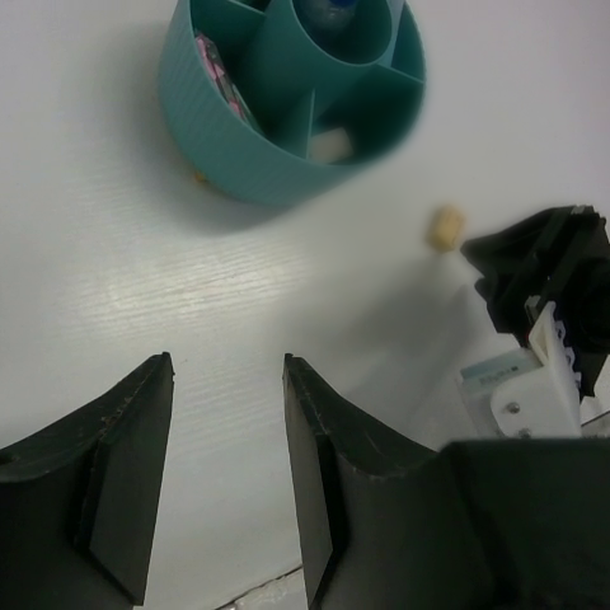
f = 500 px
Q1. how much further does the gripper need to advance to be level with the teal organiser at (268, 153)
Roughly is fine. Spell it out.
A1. Fourteen centimetres

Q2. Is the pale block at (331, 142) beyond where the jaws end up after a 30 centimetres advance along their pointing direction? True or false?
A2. False

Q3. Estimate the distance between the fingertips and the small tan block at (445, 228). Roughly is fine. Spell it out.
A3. Thirty-one centimetres

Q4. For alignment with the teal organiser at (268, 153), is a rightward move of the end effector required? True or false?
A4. True

